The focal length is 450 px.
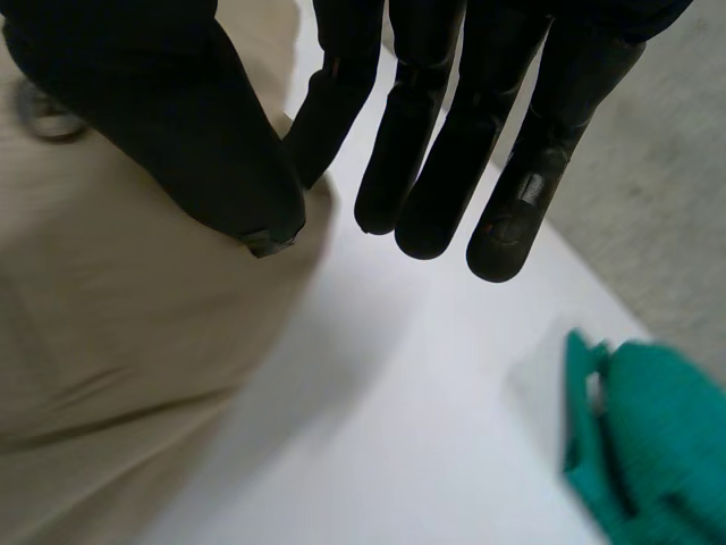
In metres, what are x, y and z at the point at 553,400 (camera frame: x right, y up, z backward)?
(0.138, -0.093, -0.316)

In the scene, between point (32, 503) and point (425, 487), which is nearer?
point (32, 503)

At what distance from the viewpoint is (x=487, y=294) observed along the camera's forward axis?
1.156 ft

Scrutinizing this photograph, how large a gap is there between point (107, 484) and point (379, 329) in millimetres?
148

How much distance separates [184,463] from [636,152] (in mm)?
605

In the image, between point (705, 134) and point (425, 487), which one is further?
point (705, 134)

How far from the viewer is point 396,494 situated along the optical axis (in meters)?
0.187

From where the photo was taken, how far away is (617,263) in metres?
0.598

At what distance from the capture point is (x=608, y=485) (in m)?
0.254

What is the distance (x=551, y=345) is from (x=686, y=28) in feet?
1.330

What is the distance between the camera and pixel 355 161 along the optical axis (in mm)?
348

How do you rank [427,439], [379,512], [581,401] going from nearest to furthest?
[379,512] → [427,439] → [581,401]

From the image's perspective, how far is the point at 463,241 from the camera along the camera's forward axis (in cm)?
38.5

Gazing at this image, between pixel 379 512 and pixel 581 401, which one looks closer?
pixel 379 512

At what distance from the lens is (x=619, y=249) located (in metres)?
0.591

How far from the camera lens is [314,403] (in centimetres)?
18.9

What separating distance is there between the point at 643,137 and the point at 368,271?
1.525 feet

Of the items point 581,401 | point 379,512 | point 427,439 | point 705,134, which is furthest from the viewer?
point 705,134

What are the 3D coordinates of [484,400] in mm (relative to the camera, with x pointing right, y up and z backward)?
(75, -78, -266)

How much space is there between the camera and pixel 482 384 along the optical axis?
10.79 inches

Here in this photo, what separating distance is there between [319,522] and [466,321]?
0.181 meters

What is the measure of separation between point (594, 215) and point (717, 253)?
144 millimetres

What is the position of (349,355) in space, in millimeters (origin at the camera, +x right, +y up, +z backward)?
(-4, -43, -219)
